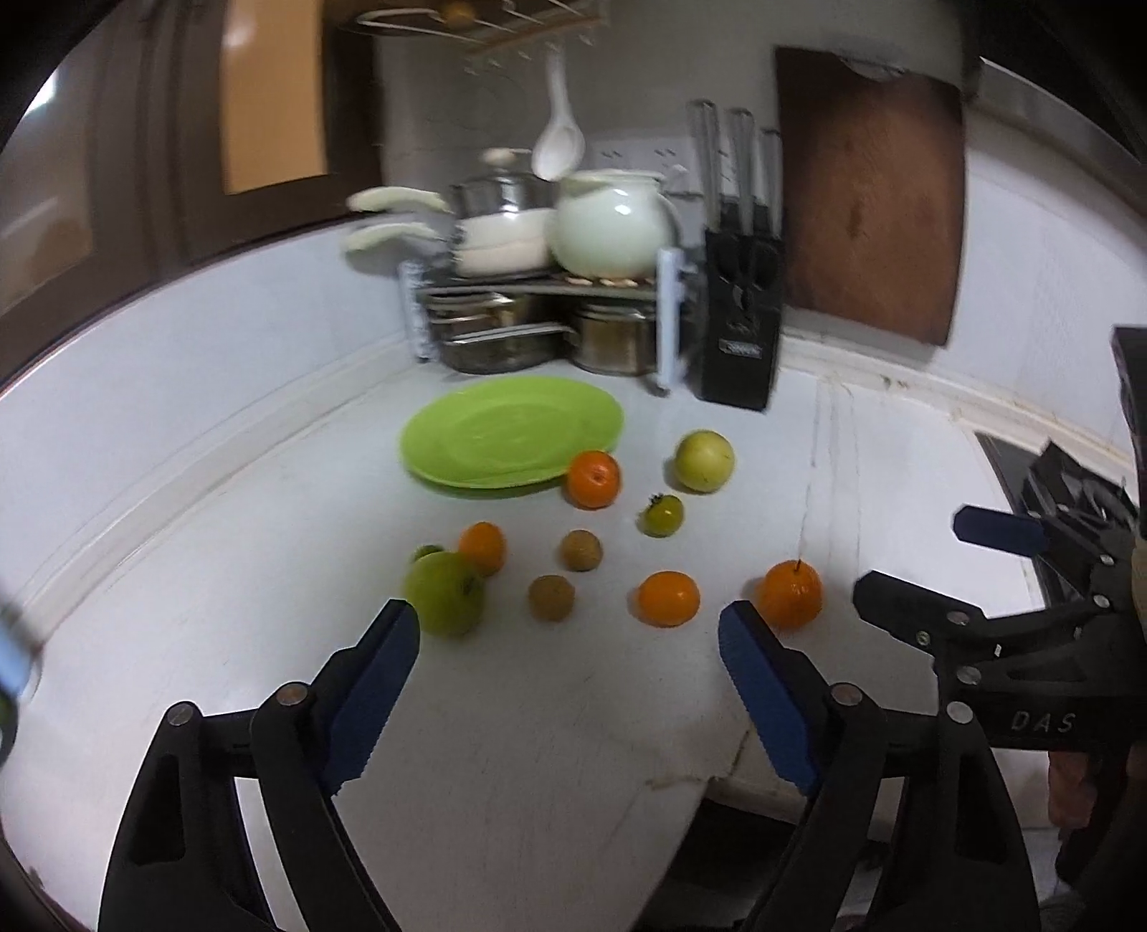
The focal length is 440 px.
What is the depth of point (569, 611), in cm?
25.8
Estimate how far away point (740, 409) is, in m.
0.47
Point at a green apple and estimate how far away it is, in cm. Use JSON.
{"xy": [444, 587], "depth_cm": 23.0}
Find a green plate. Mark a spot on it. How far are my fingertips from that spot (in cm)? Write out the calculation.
Where the fingertips would meet: at (568, 601), depth ≈ 13.1 cm
Green plate: at (511, 431), depth ≈ 44.5 cm
Ahead = object depth − fingertip depth = 44.5 − 13.1 = 31.4 cm
Right of the fingertips ≈ -5.8 cm
Down from the fingertips ≈ -9.0 cm
Total distance = √(ahead² + right² + down²) = √(31.4² + (-5.8)² + (-9.0)²) = 33.2 cm
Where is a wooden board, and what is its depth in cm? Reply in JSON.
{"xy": [886, 260], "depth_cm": 40.3}
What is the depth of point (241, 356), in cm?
41.6
